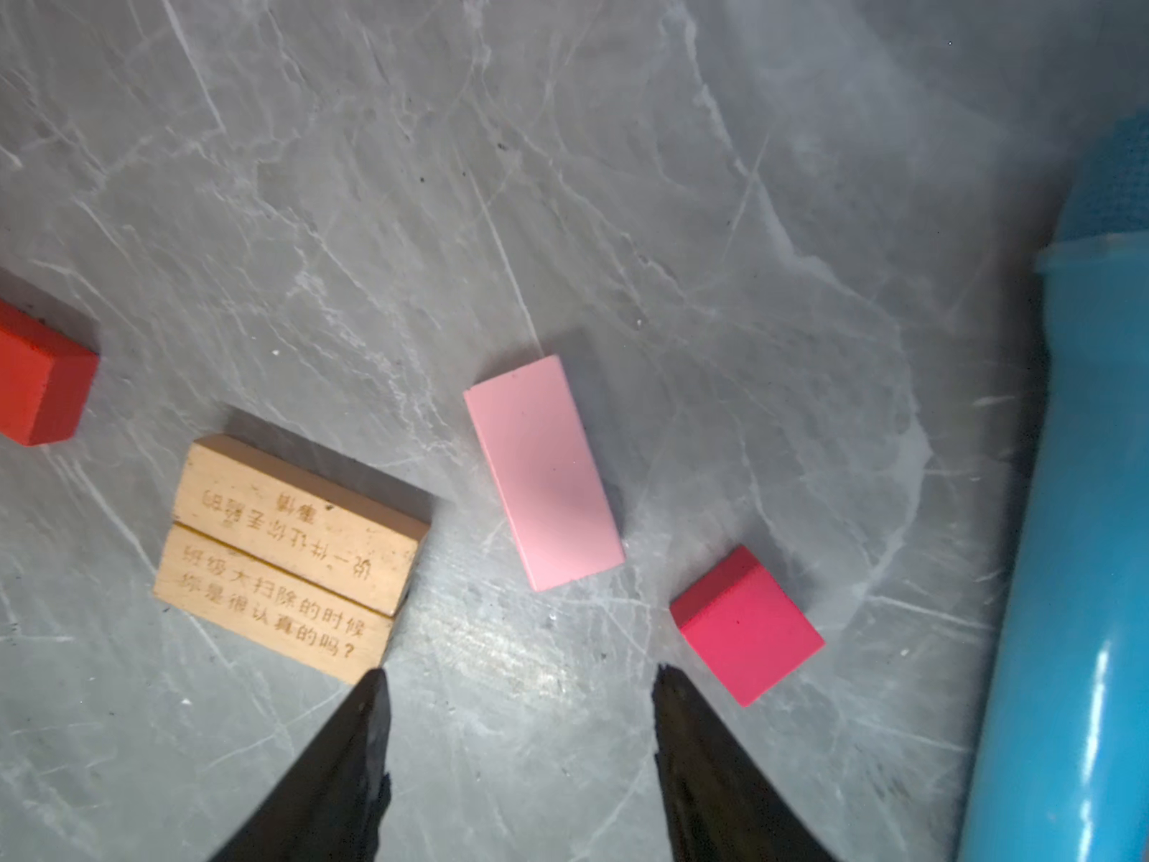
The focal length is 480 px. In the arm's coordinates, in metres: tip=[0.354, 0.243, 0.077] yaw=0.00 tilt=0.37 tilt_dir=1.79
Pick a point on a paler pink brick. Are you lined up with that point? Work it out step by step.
Paler pink brick: at (543, 471)
Going straight down, the gripper lands at: (533, 582)
Error right in the image ~ 0.003 m
Error up in the image ~ 0.031 m
Image right, in the arm's axes = (cos(yaw), sin(yaw)) = (cos(0.00), sin(0.00)) = (1.000, 0.000)
Image up, in the arm's axes = (-sin(yaw), cos(yaw)) = (0.000, 1.000)
Move = error right * image right + error up * image up = 0.003 * (1.000, 0.000) + 0.031 * (0.000, 1.000) = (0.003, 0.031) m
Goal = tip + move = (0.354, 0.243) + (0.003, 0.031) = (0.357, 0.274) m
Length of the move = sqrt(0.003**2 + 0.031**2) = 0.031 m
Lined up (within 0.02 m)? 0.031 >= 0.02, so no
